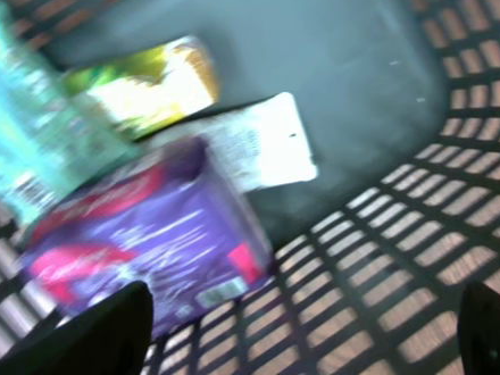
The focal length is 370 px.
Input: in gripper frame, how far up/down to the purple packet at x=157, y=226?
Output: Go 0.051 meters down.
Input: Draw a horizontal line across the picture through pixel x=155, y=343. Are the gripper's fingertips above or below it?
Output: In the picture, the gripper's fingertips are above pixel x=155, y=343.
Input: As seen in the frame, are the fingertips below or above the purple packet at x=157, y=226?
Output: The fingertips appear below the purple packet at x=157, y=226 in the frame.
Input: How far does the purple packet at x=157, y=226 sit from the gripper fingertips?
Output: 0.144 meters in a straight line.
